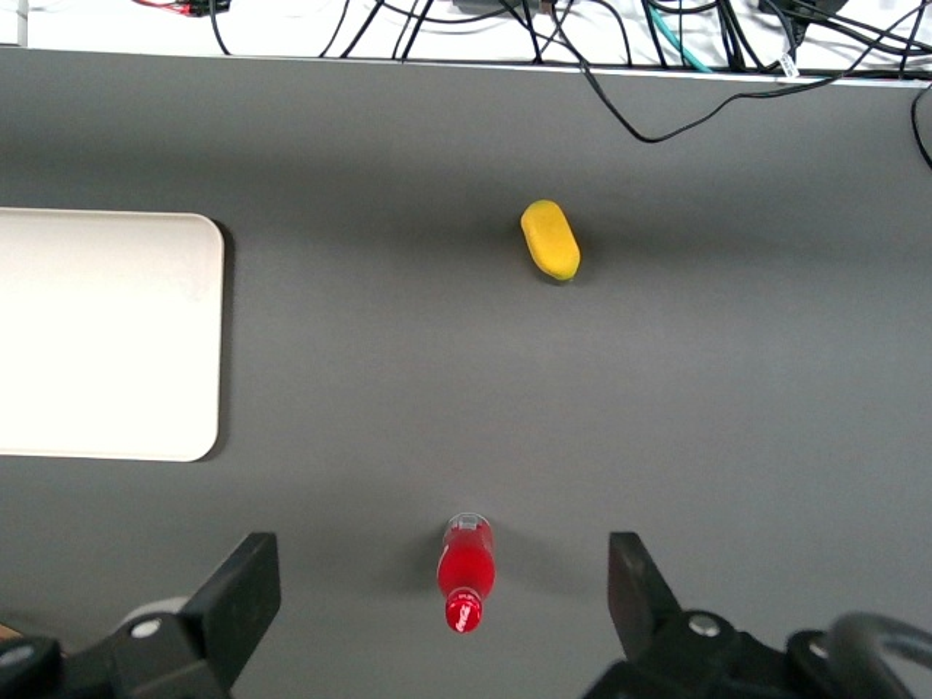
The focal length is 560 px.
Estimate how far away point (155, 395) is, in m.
0.61
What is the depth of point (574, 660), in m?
0.61
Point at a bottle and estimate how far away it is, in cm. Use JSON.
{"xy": [468, 559], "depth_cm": 48.7}
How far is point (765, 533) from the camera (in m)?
0.61
